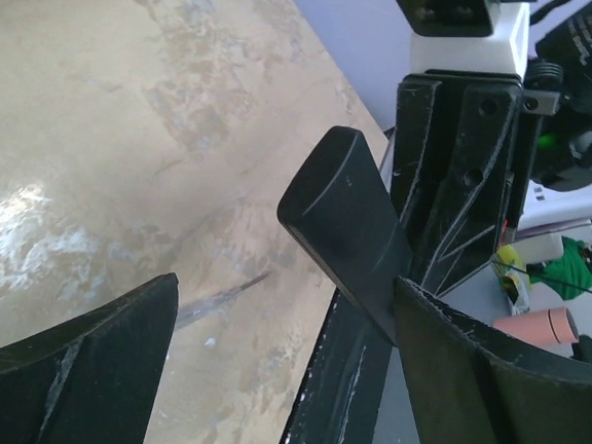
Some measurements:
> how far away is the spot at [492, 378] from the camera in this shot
approximately 2.8 inches
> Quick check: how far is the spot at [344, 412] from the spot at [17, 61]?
approximately 16.6 inches
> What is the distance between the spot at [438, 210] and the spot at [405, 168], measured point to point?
approximately 1.2 inches
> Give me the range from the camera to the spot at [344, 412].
approximately 16.3 inches
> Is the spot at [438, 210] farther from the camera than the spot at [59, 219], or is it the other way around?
the spot at [59, 219]
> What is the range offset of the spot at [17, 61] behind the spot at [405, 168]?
approximately 3.3 inches
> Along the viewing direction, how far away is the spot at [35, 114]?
approximately 11.5 inches
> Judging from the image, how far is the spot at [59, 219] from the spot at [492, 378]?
approximately 11.5 inches
